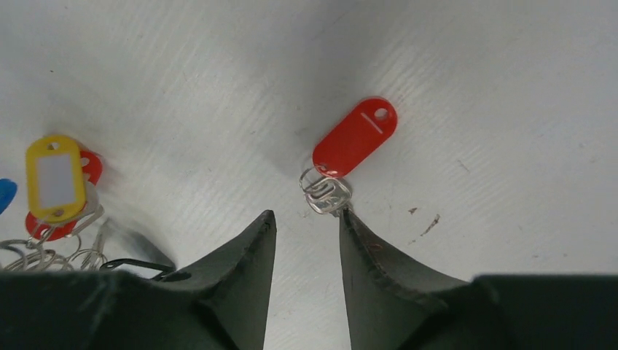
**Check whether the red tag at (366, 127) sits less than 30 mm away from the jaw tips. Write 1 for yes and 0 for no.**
0

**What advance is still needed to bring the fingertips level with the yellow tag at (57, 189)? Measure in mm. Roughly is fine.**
About 11 mm.

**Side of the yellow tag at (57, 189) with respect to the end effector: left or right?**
Left.

